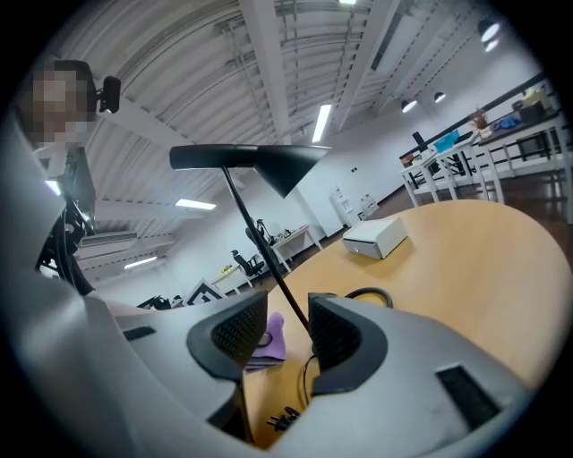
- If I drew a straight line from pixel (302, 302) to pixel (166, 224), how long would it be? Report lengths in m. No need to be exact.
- 4.5 metres
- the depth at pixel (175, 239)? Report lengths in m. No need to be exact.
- 3.8 metres
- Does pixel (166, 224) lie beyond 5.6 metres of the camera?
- no
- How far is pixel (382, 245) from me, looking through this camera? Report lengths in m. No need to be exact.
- 0.4 metres
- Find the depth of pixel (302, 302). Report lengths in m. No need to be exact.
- 0.4 metres
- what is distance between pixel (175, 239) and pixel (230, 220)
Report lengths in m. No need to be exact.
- 2.3 metres
